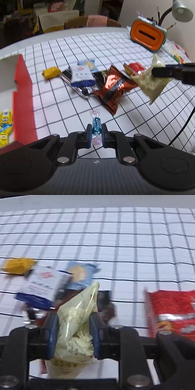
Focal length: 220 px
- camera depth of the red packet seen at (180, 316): 0.287 m
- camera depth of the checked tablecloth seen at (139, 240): 0.455 m
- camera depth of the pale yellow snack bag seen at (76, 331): 0.139 m
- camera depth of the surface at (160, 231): 0.472 m
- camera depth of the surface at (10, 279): 0.399 m
